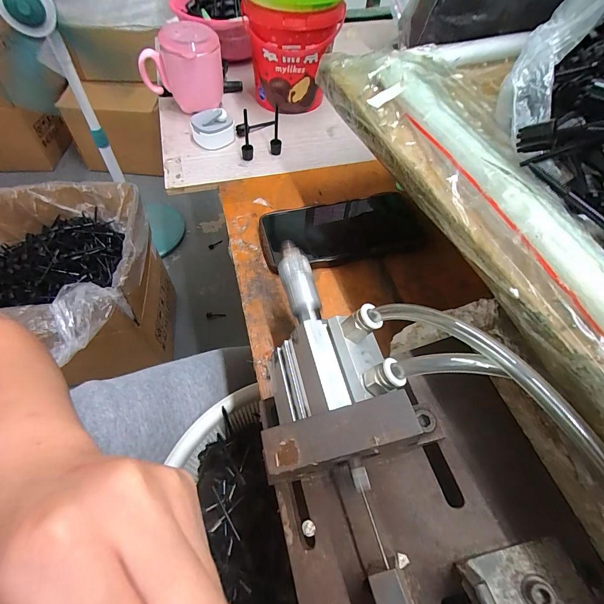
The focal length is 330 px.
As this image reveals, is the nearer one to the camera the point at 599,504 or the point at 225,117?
the point at 599,504

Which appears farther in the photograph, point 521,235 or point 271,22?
point 271,22

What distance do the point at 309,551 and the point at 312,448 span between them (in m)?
0.086

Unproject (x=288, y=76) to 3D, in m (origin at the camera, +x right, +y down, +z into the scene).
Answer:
(-0.021, -0.313, 0.442)

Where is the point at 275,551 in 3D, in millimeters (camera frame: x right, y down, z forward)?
(-30, 253, 348)

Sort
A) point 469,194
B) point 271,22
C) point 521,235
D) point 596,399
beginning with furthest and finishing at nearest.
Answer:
point 271,22, point 469,194, point 521,235, point 596,399

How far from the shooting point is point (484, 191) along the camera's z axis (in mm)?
180

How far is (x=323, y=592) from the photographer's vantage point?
7.29 inches

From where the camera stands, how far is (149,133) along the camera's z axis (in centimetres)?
118.9

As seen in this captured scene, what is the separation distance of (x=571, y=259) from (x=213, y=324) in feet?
3.439

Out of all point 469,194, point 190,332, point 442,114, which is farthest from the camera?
point 190,332

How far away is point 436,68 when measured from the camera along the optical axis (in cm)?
25.7

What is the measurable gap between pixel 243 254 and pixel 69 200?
721 mm

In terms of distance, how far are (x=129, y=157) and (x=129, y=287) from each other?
87.5 centimetres

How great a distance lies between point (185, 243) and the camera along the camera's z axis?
126.2 centimetres

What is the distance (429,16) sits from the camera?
35.0 cm

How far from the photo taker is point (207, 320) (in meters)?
1.106

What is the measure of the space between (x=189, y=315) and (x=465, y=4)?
102.4 centimetres

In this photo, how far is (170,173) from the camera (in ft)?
1.303

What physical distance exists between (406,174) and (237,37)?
492 mm

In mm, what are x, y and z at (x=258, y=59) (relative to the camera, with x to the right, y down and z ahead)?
(-63, -340, 440)

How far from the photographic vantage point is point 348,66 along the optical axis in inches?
11.07

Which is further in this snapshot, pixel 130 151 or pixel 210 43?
pixel 130 151
